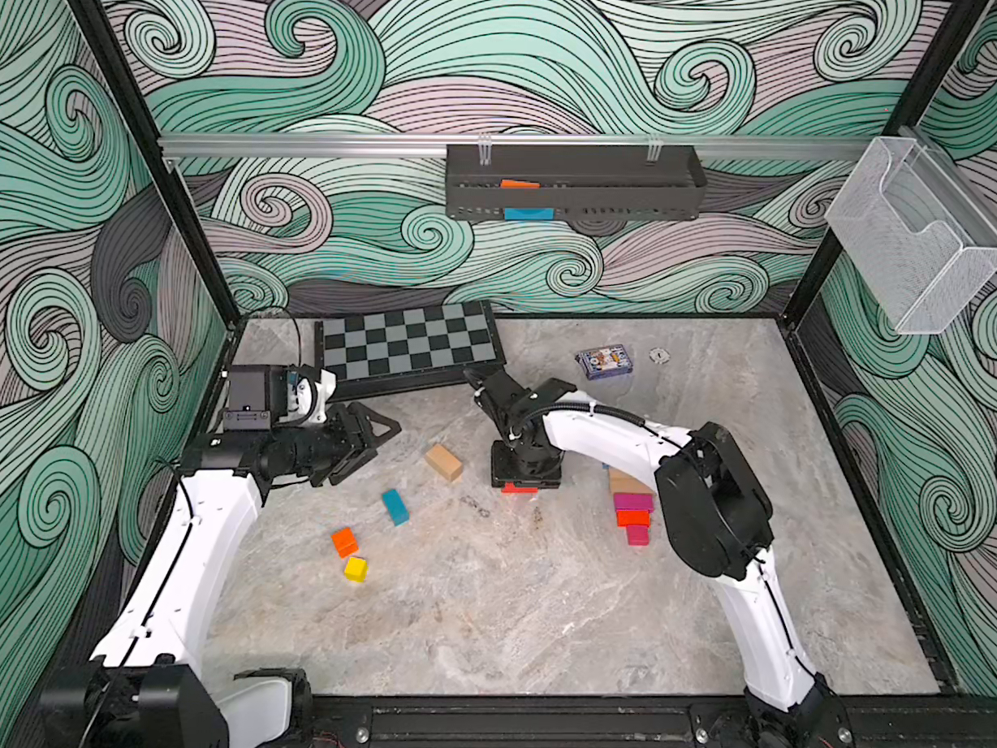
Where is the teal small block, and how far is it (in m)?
(399, 512), 0.940 m
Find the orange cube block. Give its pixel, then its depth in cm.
(344, 542), 89.6 cm
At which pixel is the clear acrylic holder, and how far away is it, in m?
(912, 234), 0.795 m
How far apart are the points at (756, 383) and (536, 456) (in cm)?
56.0
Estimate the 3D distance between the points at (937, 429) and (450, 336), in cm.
81.0
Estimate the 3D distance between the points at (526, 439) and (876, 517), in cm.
68.6
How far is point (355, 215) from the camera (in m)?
1.103
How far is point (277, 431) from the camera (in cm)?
66.4
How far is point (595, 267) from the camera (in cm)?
120.3
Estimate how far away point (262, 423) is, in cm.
62.0
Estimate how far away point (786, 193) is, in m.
1.064
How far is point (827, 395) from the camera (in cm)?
116.8
